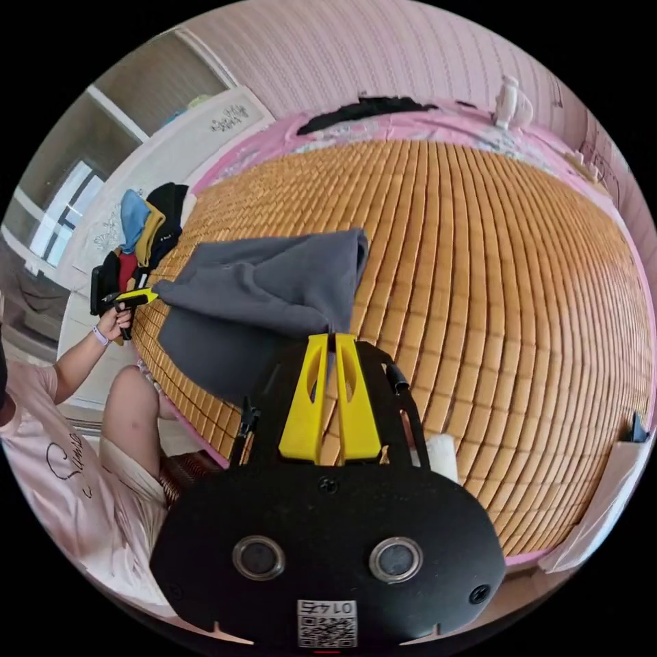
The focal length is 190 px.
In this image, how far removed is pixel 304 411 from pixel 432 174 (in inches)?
18.94

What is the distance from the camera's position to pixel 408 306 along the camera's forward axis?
0.224 meters

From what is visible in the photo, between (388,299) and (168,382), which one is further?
(168,382)

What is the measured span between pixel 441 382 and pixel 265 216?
19.37 inches

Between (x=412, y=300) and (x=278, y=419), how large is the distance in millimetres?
214

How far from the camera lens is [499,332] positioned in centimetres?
17.5

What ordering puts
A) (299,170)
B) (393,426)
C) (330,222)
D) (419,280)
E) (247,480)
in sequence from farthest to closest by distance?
(299,170)
(330,222)
(419,280)
(393,426)
(247,480)

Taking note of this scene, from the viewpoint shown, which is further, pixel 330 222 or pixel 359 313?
pixel 330 222

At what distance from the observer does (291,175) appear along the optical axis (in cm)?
45.5

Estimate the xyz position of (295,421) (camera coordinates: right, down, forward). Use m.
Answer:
(-0.013, 0.033, 0.067)

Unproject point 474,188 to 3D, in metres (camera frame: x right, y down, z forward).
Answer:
(0.290, -0.287, 0.245)

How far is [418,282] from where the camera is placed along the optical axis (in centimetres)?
22.9

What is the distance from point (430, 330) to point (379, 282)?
0.093 metres

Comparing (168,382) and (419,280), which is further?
(168,382)

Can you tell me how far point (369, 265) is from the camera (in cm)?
26.6

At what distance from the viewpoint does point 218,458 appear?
0.819 ft

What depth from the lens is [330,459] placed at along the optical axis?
0.199m

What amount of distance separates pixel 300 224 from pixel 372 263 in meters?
0.192

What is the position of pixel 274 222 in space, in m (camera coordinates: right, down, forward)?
(-0.125, -0.253, 0.385)

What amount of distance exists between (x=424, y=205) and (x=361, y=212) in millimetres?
117

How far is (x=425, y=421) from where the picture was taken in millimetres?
179

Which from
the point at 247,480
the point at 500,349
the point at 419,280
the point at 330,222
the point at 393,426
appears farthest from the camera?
the point at 330,222

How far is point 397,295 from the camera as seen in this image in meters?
0.234
